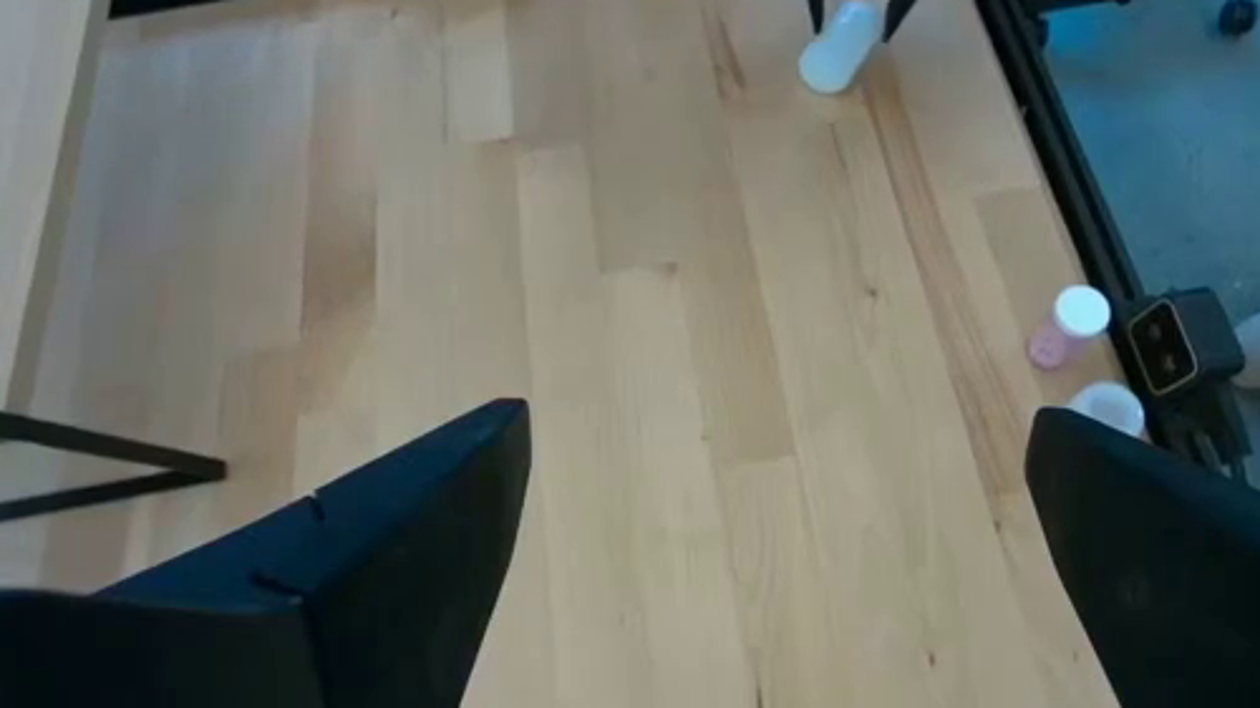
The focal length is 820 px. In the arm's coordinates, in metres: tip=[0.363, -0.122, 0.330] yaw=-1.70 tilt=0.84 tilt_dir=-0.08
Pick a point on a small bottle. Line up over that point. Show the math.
Small bottle: pixel (1079, 318)
Going straight down, the gripper lands at: (767, 653)
Offset right in the image ≈ 0.158 m
Offset up in the image ≈ 0.148 m
Image right, in the arm's axes = (cos(yaw), sin(yaw)) = (cos(-1.70), sin(-1.70)) = (-0.129, -0.992)
Image up, in the arm's axes = (-sin(yaw), cos(yaw)) = (0.992, -0.129)
Move = offset right * image right + offset up * image up = 0.158 * (-0.129, -0.992) + 0.148 * (0.992, -0.129) = (0.126, -0.176) m
Goal = tip + move = (0.363, -0.122) + (0.126, -0.176) = (0.489, -0.298) m
Distance to move = sqrt(0.126^2 + (-0.176)^2) = 0.216 m
Lined up before moving (within 0.02 m)? 0.216 >= 0.02, so no
